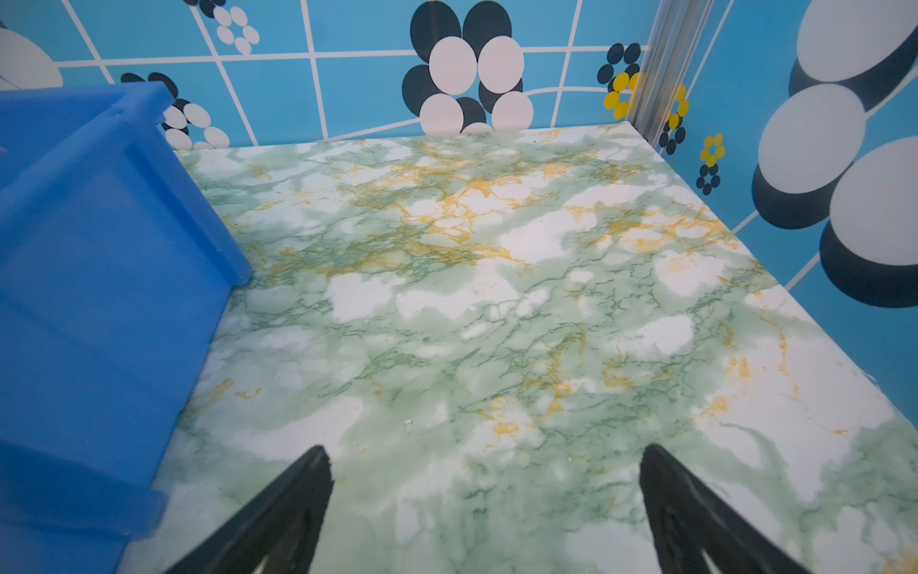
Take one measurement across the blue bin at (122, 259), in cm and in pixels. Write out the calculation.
Physical size ≈ 19.9 cm
Opposite edges: (125, 84), (125, 544)
Apparent size = 544 - 84 = 460 px
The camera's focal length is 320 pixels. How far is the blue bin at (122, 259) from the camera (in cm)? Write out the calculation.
Depth = focal length * physical size / apparent size = 320 * 19.9 / 460 = 13.8 cm
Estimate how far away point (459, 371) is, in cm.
19.0
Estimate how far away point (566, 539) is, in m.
0.140
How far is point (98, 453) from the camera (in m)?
0.129
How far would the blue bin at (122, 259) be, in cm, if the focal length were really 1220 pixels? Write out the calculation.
Depth = focal length * physical size / apparent size = 1220 * 19.9 / 460 = 52.8 cm
